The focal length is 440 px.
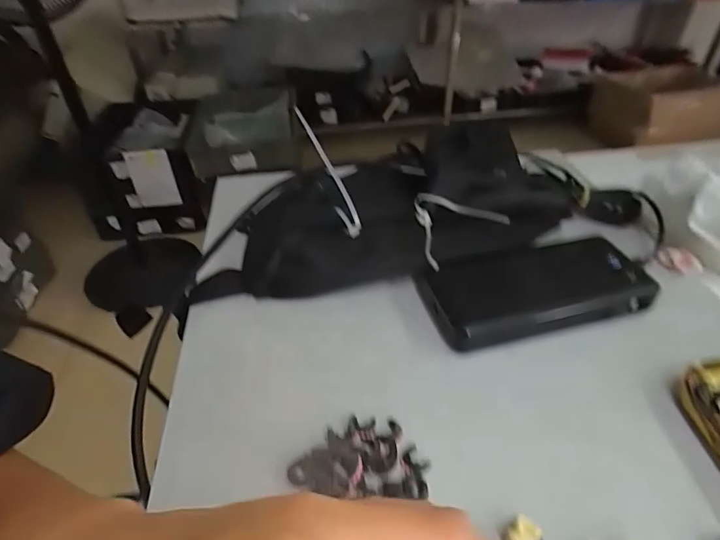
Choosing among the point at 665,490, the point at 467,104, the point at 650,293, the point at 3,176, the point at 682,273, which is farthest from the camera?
the point at 467,104

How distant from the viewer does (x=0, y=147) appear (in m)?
1.595

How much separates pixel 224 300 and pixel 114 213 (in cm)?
156.4

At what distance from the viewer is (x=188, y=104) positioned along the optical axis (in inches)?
79.43

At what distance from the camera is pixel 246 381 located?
0.291 meters

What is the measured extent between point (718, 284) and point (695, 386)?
0.148 metres

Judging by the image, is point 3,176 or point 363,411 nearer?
point 363,411

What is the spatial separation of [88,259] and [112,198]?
0.248 metres

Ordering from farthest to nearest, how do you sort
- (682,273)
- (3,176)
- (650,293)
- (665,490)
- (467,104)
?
(467,104) → (3,176) → (682,273) → (650,293) → (665,490)

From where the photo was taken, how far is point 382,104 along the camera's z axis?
7.879 feet

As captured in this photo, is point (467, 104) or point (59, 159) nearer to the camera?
point (59, 159)

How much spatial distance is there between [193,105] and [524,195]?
1956 millimetres

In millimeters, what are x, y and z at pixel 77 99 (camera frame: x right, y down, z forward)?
(-727, -437, 1133)

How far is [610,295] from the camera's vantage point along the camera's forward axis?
30.8cm

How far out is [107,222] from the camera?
1.663 m

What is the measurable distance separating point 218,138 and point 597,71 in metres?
2.076

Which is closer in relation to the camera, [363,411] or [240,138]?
[363,411]

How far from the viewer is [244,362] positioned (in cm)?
30.1

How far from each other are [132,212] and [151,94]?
2.264 ft

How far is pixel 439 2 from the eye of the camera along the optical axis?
2.182 meters

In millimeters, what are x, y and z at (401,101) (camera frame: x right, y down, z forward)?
(214, -875, 2284)

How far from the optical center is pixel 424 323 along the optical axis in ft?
1.008

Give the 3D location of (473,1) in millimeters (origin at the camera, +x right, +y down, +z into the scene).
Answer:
(527, -1241, 2038)
